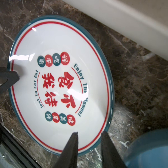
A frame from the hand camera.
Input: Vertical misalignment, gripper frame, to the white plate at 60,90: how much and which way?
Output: 0.3 in up.
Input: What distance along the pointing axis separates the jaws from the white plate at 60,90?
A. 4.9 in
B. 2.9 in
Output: B
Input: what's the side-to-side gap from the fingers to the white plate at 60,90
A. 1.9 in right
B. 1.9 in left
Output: B
